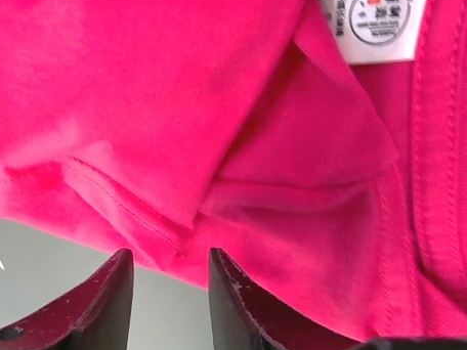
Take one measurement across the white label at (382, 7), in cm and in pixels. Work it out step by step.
Actual size ~ 2.4 cm
Endpoints: (324, 10), (424, 6)
Size in pixels = sqrt((424 - 324)**2 + (10 - 6)**2) = 100 px
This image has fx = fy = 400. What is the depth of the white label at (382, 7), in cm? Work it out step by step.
Distance = focal length * actual size / size in pixels = 400 * 2.4 / 100 = 9.6 cm
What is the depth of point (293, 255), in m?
0.143
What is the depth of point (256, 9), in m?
0.107
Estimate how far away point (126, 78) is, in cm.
13.5
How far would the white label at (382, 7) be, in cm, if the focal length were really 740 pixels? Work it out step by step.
Distance = focal length * actual size / size in pixels = 740 * 2.4 / 100 = 17.8 cm
